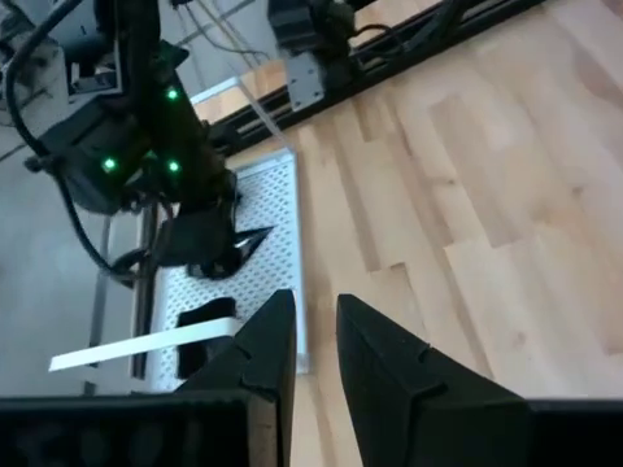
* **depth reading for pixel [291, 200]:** 57.4 cm.
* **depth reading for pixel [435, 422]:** 5.5 cm.
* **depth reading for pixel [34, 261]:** 238.7 cm.
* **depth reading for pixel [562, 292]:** 39.4 cm.
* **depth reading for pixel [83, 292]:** 206.5 cm.
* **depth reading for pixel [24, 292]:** 229.5 cm.
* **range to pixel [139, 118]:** 31.7 cm.
